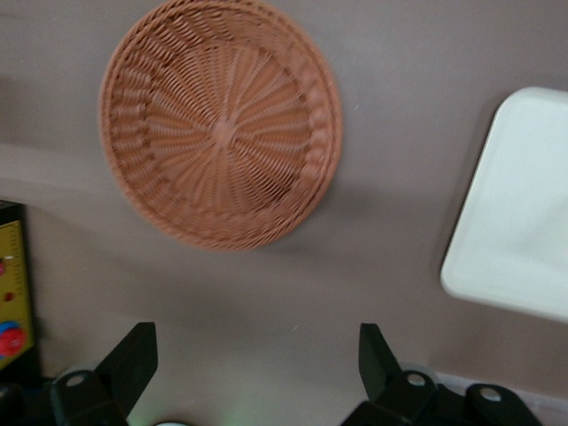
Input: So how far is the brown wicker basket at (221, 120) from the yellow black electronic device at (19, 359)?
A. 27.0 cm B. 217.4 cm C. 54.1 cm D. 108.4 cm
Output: C
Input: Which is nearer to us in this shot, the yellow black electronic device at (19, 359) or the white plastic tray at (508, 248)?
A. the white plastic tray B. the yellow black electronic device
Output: A
